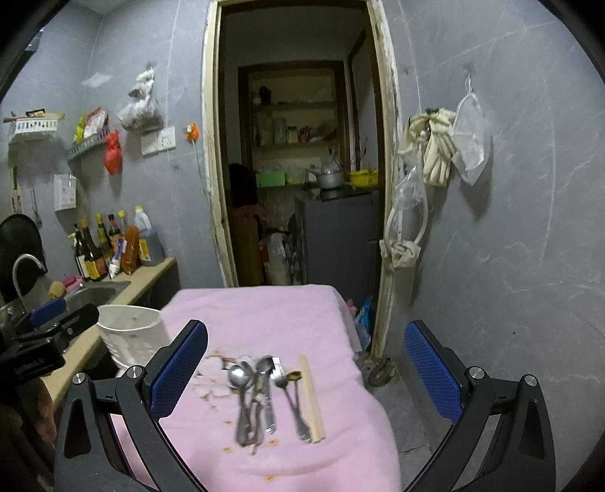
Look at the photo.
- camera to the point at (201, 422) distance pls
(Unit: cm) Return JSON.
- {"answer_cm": 26.1}
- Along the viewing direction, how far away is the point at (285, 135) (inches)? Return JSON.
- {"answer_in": 75.0}
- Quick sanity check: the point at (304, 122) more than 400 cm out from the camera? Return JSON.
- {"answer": false}
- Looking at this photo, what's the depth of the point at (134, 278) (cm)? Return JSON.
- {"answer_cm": 72.2}
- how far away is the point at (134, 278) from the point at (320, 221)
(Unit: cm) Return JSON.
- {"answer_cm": 95.8}
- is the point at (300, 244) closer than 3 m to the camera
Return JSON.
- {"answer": true}
